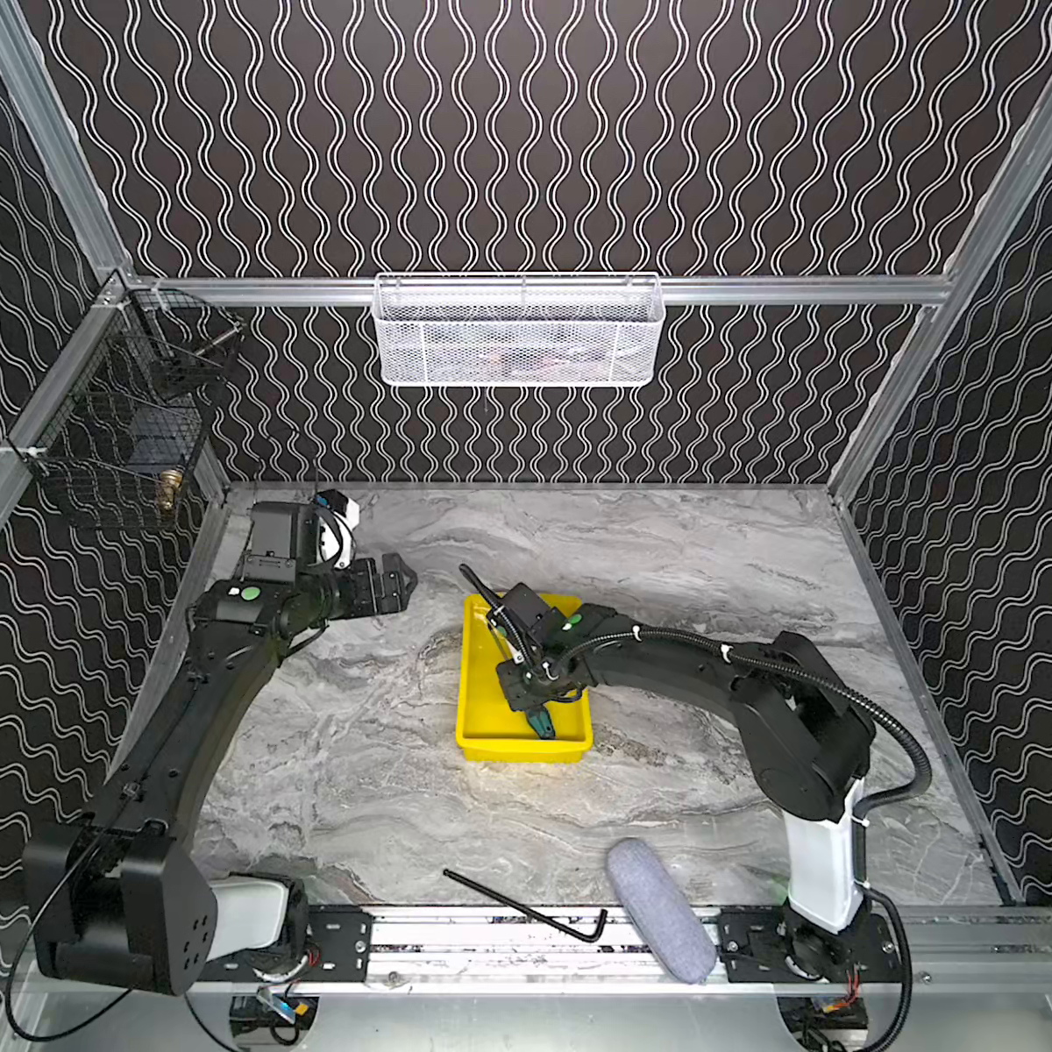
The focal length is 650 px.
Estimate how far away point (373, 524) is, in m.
1.18
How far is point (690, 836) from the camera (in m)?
0.84
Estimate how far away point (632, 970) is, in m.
0.75
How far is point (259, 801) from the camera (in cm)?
87.0
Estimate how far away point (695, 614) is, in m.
1.06
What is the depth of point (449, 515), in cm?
119.6
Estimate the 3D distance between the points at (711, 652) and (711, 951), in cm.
40.0
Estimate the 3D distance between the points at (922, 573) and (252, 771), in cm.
105.2
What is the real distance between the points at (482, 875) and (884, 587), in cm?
84.3
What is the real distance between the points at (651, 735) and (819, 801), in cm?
43.0
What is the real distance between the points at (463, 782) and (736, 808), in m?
0.36
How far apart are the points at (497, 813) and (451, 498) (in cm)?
57.9
